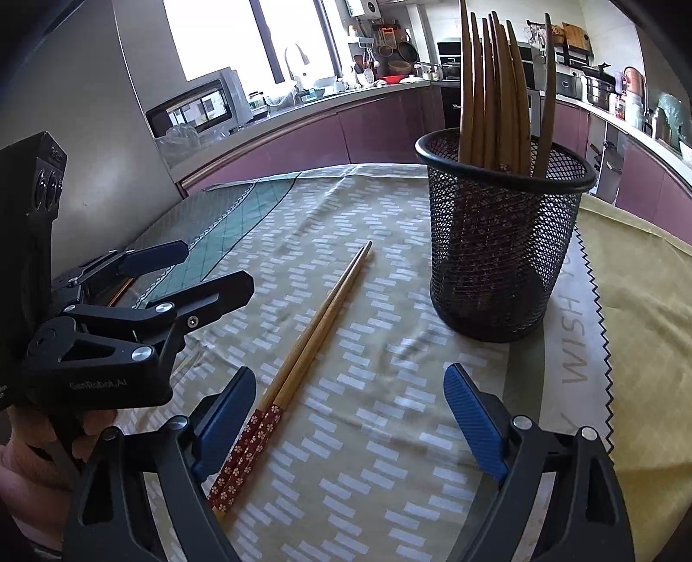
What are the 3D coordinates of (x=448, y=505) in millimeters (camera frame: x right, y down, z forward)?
(45, 91, 85)

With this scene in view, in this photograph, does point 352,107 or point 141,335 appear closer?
point 141,335

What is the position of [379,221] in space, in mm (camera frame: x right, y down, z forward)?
(31, -74, 245)

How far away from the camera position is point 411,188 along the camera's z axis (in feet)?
0.885

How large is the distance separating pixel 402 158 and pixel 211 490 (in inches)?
71.52

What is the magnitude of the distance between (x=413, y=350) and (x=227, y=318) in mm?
146

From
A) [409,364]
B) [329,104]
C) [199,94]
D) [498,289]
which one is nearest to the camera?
[498,289]

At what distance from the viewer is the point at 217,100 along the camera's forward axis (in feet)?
2.057

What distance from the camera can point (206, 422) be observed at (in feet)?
0.240

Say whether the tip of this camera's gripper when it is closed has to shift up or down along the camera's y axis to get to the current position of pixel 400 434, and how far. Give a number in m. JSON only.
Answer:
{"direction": "down", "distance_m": 0.029}

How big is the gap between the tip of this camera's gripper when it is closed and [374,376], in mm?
19

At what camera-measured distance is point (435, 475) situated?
9.7 centimetres

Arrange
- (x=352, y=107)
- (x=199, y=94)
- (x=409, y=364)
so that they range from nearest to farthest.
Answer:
(x=409, y=364)
(x=199, y=94)
(x=352, y=107)

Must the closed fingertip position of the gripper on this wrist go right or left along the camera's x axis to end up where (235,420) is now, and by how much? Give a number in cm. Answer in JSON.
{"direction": "left", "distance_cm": 4.4}

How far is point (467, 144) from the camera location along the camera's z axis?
12.0 centimetres

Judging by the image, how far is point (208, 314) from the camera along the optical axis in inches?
4.03

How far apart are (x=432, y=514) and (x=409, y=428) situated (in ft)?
0.152

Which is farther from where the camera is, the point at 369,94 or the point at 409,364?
the point at 369,94

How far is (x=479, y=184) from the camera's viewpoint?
0.082 meters

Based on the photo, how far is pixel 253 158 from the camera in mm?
693

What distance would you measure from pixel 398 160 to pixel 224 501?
1776 mm

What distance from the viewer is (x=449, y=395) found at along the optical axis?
10.6 centimetres

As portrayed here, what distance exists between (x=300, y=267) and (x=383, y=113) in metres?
1.437

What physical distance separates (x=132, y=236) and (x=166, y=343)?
512mm

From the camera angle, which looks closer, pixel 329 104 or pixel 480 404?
pixel 480 404

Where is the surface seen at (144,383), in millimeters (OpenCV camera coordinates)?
(-65, 27, 64)

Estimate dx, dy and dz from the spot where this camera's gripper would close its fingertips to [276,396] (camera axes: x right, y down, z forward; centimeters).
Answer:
(-4.1, 1.9, 1.2)
